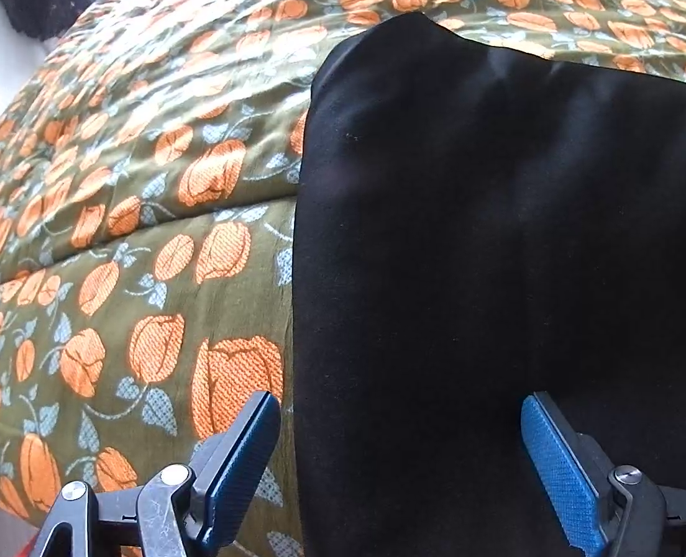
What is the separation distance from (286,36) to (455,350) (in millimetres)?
311

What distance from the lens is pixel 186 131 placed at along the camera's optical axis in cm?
24.9

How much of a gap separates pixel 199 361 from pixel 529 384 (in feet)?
0.446

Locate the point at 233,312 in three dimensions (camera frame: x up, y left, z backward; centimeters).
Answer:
(-1.5, 5.0, -17.1)

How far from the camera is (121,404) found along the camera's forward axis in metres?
0.162

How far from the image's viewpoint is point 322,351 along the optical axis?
0.401 ft

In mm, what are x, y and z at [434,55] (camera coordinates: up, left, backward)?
(106, -39, -156)

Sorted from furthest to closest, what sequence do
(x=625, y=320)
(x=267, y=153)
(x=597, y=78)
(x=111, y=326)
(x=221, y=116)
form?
(x=221, y=116)
(x=267, y=153)
(x=111, y=326)
(x=597, y=78)
(x=625, y=320)

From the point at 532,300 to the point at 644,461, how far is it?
0.231 feet

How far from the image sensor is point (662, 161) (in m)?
0.113

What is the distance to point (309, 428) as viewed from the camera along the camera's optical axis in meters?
0.116

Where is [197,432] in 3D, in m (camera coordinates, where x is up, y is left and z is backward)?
(-0.065, 0.065, -0.149)

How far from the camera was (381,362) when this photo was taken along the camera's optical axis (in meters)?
0.116

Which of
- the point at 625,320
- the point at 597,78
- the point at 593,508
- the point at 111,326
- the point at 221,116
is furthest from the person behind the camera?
the point at 221,116

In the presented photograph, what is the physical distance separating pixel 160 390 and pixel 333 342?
9.7 cm

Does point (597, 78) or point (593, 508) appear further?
point (597, 78)

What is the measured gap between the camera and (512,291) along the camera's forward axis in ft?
0.386

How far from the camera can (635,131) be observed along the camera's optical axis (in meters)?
0.119

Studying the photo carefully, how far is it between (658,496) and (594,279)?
8.0cm

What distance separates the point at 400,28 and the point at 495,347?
0.159 m

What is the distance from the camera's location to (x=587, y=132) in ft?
0.412

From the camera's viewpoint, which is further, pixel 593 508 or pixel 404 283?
pixel 404 283

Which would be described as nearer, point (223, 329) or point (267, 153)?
point (223, 329)
